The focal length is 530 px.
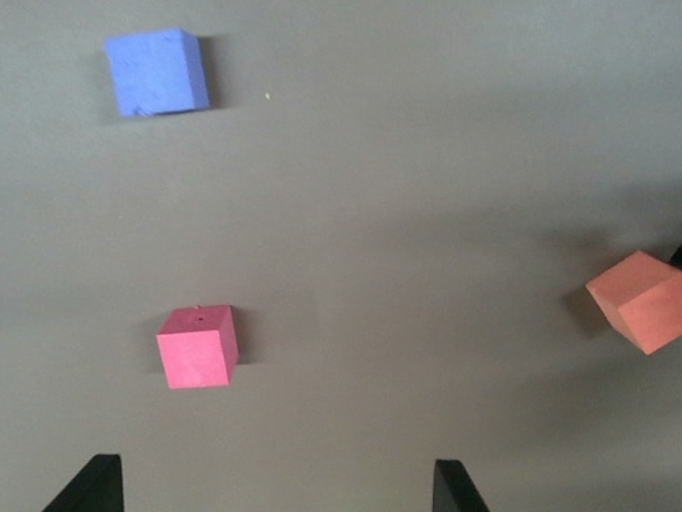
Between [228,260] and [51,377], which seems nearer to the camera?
[228,260]

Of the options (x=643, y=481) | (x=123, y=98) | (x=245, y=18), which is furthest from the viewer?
(x=643, y=481)

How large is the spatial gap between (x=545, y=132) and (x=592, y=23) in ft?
0.303

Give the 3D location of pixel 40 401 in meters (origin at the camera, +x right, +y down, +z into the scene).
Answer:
(-0.336, 0.161, 0.559)

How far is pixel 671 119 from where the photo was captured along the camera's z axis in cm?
49.0

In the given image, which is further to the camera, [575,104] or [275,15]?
[575,104]

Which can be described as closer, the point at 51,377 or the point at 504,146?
the point at 504,146

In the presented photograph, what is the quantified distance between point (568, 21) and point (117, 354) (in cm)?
53.0

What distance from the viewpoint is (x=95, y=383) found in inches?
21.81

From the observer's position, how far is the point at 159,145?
19.00 inches

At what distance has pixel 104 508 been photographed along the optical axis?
5.15 inches

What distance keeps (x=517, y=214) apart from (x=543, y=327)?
12.5 cm

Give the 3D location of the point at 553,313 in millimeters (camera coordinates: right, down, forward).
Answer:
(215, 59, 544)

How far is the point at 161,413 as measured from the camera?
1.862 feet

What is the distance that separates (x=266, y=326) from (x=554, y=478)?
0.380 m

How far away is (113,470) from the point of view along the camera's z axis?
13.9 cm

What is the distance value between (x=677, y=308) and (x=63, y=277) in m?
0.580

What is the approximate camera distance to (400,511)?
24.21 inches

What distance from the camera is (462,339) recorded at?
550 mm

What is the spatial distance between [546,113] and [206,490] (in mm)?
542

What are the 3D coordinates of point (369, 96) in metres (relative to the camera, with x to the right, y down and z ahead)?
(0.024, -0.140, 0.476)

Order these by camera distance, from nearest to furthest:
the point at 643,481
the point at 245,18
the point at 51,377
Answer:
the point at 245,18 < the point at 51,377 < the point at 643,481

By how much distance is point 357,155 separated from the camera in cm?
49.1
